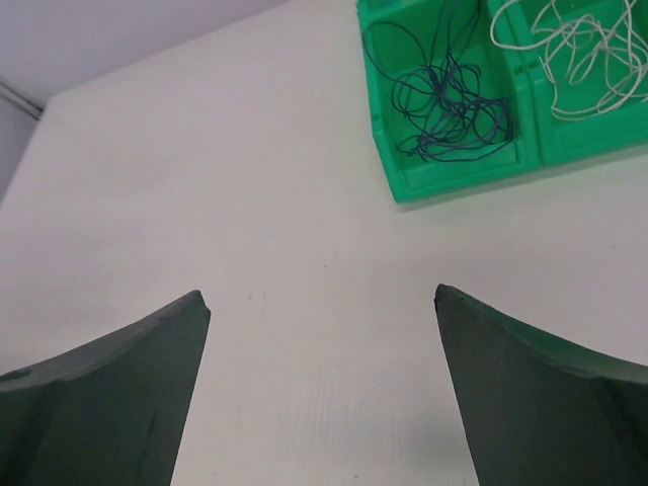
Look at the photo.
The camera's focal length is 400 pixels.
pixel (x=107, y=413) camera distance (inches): 3
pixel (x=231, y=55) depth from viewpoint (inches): 24
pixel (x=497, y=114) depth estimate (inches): 14
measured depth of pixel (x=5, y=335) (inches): 22
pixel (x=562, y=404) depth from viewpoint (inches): 3
